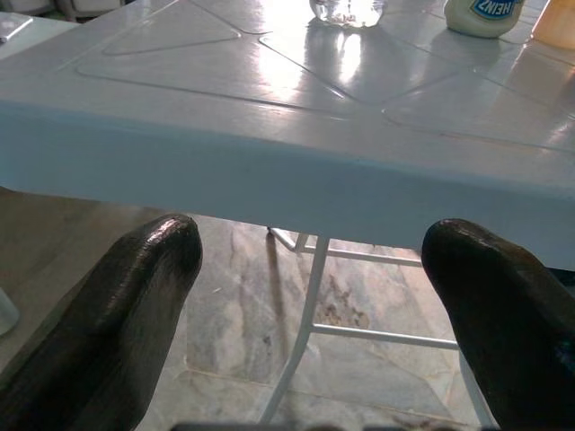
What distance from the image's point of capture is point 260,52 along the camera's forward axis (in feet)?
0.718

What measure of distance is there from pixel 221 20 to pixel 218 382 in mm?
767

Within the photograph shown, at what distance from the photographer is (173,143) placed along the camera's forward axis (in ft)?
0.450

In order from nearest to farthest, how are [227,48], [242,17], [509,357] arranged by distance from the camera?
[509,357], [227,48], [242,17]

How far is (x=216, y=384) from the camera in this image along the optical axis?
816 millimetres

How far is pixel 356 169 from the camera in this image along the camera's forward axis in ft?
0.448

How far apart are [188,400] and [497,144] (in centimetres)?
82.2

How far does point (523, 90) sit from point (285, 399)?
77.6 cm

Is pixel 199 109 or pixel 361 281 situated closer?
pixel 199 109

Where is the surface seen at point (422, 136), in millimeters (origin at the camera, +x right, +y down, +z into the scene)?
(57, -34, 157)

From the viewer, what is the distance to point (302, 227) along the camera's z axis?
5.97 inches

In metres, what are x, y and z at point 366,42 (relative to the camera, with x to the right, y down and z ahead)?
(0.054, -0.124, 0.262)

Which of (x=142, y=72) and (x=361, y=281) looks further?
(x=361, y=281)

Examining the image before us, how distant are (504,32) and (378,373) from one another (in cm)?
77.6

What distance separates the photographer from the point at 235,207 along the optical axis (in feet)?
0.490

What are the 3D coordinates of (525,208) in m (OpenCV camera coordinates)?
(0.090, -0.003, 0.140)

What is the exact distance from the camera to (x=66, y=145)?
14.1cm

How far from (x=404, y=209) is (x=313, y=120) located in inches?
2.11

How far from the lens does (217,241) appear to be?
44.20 inches

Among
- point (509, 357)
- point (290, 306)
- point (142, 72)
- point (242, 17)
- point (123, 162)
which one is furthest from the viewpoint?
point (290, 306)

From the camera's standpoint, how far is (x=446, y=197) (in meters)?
0.139

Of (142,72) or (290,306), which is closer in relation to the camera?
(142,72)
